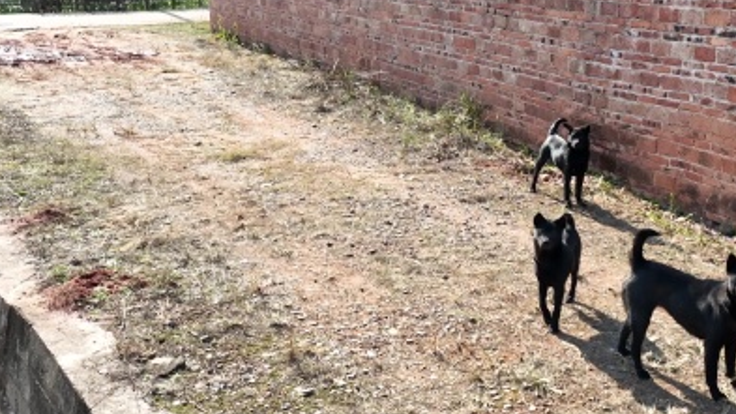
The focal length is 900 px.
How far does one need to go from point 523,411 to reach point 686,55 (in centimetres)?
361

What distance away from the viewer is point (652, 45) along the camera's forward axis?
686cm

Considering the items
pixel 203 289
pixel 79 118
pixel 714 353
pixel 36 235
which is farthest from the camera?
pixel 79 118

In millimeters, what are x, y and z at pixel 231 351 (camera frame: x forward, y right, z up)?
(4879, -708, -751)

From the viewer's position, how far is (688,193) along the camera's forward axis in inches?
265

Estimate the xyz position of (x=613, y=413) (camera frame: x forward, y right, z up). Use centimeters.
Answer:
(401, 110, -92)

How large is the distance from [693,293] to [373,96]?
24.6 feet

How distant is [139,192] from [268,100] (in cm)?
407

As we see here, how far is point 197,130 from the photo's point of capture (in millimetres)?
10139

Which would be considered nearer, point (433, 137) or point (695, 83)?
point (695, 83)

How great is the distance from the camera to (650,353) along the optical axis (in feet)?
15.0

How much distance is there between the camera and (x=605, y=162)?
7.59m

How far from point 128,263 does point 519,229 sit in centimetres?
275

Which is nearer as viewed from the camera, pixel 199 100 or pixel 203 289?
pixel 203 289

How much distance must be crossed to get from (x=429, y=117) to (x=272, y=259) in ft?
13.9

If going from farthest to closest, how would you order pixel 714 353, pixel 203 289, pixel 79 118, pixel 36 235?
1. pixel 79 118
2. pixel 36 235
3. pixel 203 289
4. pixel 714 353

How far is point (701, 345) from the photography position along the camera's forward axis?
461 cm

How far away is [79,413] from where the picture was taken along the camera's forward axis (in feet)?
15.2

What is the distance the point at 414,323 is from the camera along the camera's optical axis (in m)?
5.07

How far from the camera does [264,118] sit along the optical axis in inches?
418

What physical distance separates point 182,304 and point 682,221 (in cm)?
369

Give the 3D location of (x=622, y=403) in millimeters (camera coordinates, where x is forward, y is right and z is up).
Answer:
(4081, 1161, -896)

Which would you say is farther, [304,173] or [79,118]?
[79,118]
